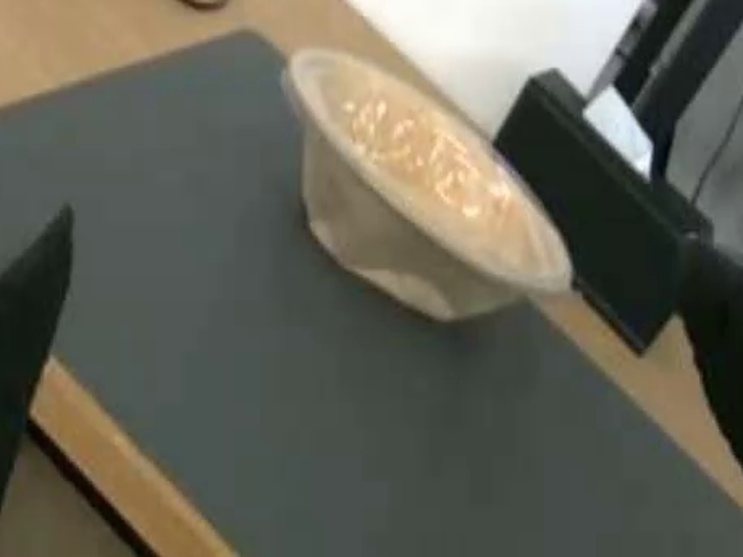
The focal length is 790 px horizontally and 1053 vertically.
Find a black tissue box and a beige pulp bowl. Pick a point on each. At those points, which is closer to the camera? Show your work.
Black tissue box: at (627, 223), depth ≈ 69.7 cm
Beige pulp bowl: at (433, 251), depth ≈ 46.3 cm
Comparison: 46.3 < 69.7
Answer: beige pulp bowl
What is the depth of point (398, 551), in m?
0.377
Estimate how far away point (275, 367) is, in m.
0.414
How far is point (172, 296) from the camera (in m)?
0.402
